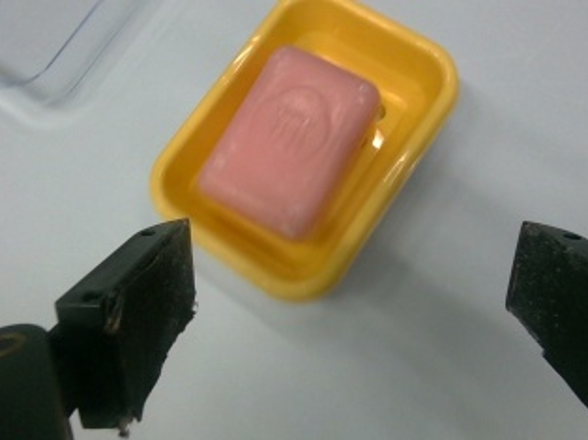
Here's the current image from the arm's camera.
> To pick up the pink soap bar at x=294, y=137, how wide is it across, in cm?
5.2 cm
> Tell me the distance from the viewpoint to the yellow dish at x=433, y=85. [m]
0.178 m
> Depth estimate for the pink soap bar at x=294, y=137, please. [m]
0.164 m
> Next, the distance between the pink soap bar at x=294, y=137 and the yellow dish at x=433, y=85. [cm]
6.7 cm
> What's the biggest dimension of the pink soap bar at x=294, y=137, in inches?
2.9 in
